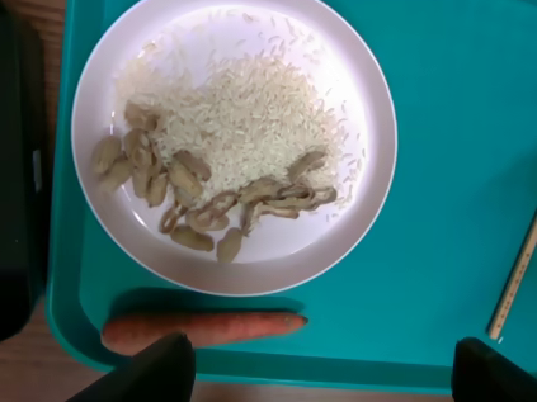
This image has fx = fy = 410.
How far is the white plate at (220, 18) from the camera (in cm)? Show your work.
Real size: about 18.4 cm
Edge pixels: (72, 136), (395, 136)
Size in pixels = 395 - 72 = 323 px
Depth = focal length * real size / size in pixels = 410 * 18.4 / 323 = 23.4 cm
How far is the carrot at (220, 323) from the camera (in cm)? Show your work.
Real size: about 12.4 cm
Edge pixels: (101, 337), (299, 315)
Size in pixels = sqrt((299 - 101)^2 + (337 - 315)^2) = 199 px
Depth = focal length * real size / size in pixels = 410 * 12.4 / 199 = 25.5 cm
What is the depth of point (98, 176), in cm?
23.5
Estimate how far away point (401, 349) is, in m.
0.317
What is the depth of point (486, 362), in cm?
7.8
